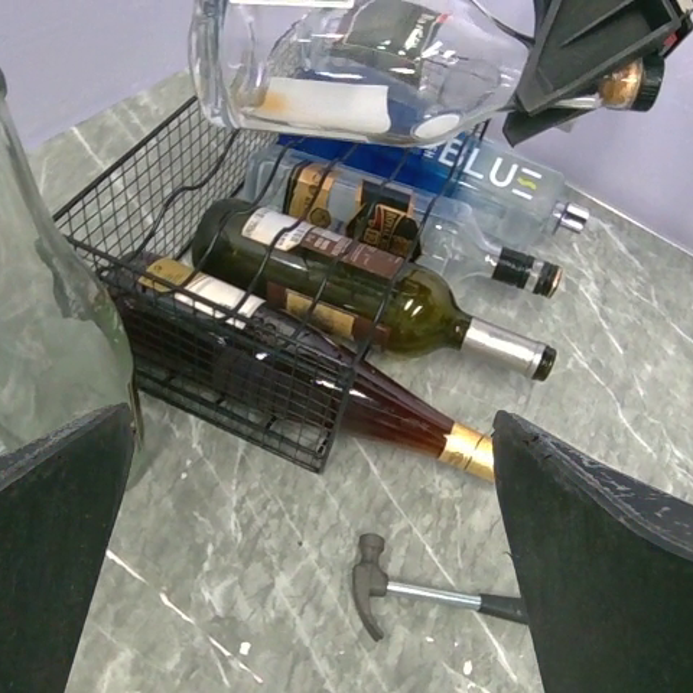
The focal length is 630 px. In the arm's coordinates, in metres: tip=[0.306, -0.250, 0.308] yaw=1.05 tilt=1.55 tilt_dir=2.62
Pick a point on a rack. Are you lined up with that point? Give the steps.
Rack: pixel (217, 363)
Going straight down, the gripper lands at: (255, 670)
Error right in the image ≈ -0.046 m
Error up in the image ≈ 0.179 m
Image right, in the arm's axes = (cos(yaw), sin(yaw)) = (cos(1.05), sin(1.05)) = (0.498, 0.867)
Image up, in the arm's axes = (-sin(yaw), cos(yaw)) = (-0.867, 0.498)
Move = error right × image right + error up × image up = -0.046 × (0.498, 0.867) + 0.179 × (-0.867, 0.498) = (-0.178, 0.049) m
New position = tip + move = (0.306, -0.250) + (-0.178, 0.049) = (0.128, -0.201) m
Distance to move = √((-0.178)² + 0.049²) = 0.185 m
Lined up (within 0.02 m)? 0.185 ≥ 0.02, so no
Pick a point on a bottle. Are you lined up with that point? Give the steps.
Bottle: pixel (360, 72)
Going straight down, the gripper lands at: (255, 670)
Error right in the image ≈ 0.024 m
Error up in the image ≈ 0.272 m
Image right, in the arm's axes = (cos(yaw), sin(yaw)) = (cos(1.05), sin(1.05)) = (0.498, 0.867)
Image up, in the arm's axes = (-sin(yaw), cos(yaw)) = (-0.867, 0.498)
Move = error right × image right + error up × image up = 0.024 × (0.498, 0.867) + 0.272 × (-0.867, 0.498) = (-0.224, 0.156) m
New position = tip + move = (0.306, -0.250) + (-0.224, 0.156) = (0.082, -0.094) m
Distance to move = √((-0.224)² + 0.156²) = 0.273 m
Lined up (within 0.02 m)? 0.273 ≥ 0.02, so no
